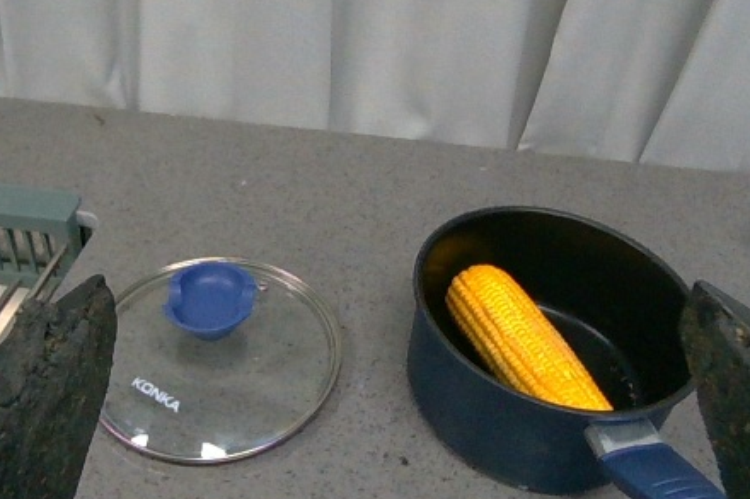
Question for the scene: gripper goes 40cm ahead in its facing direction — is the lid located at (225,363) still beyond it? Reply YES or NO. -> NO
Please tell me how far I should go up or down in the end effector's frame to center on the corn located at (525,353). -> It's 22.6cm down in the gripper's frame.
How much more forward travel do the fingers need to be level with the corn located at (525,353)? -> Close to 21.9cm.
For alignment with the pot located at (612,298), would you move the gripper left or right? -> My answer: right.
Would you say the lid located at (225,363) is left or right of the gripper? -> left
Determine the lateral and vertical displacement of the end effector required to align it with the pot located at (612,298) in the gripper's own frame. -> Shift 18.3cm right and 23.6cm down.
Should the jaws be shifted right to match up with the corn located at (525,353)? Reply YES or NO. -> YES
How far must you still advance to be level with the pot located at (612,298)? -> Something like 28.0cm.
